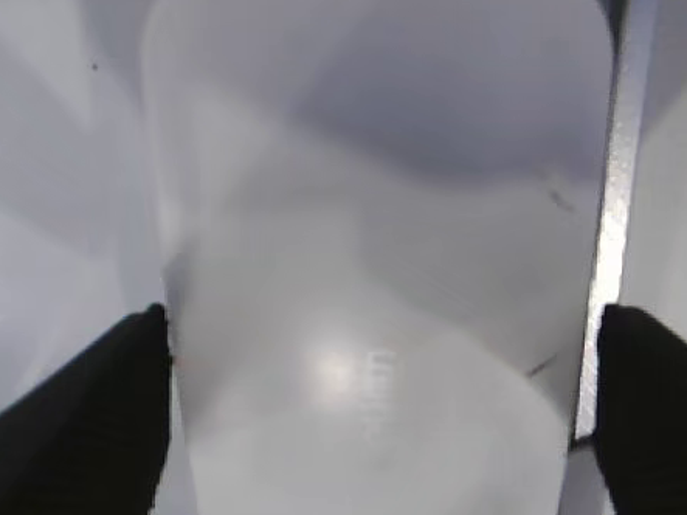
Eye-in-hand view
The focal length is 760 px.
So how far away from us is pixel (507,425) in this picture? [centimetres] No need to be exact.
Roughly 12 cm.
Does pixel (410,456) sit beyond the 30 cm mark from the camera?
no
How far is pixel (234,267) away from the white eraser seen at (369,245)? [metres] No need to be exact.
My estimate is 0.02 m.
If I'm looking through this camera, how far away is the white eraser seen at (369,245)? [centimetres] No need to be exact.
Roughly 11 cm from the viewpoint.
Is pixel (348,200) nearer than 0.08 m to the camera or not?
no
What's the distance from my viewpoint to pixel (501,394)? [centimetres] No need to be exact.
Depth: 12 cm.
